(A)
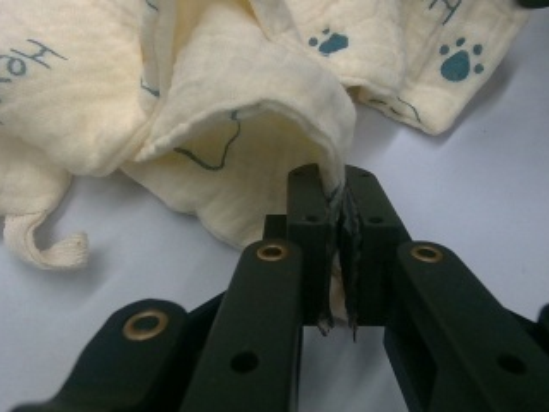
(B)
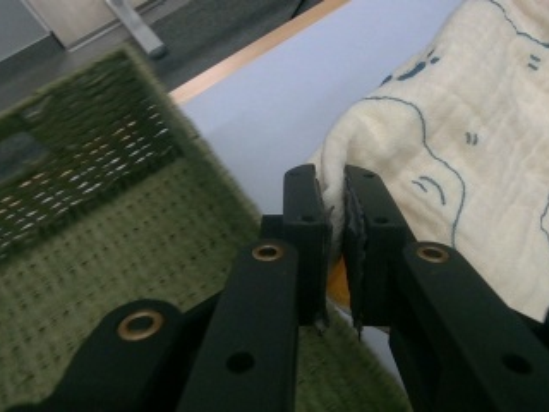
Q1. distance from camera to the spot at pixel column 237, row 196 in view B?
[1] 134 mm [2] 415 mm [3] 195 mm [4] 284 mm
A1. 3

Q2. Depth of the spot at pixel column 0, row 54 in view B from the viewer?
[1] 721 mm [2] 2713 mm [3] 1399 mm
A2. 3

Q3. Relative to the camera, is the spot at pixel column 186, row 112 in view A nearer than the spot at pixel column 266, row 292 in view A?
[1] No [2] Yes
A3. 1

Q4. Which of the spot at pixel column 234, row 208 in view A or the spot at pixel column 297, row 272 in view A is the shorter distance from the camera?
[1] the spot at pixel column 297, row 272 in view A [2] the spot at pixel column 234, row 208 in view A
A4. 1

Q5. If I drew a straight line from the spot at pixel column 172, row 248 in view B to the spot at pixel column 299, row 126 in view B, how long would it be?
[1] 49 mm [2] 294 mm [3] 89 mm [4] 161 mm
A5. 4

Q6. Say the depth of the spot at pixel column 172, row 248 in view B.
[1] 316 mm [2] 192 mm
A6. 1

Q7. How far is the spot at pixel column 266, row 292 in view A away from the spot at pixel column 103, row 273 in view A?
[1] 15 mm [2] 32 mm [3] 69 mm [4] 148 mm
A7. 3

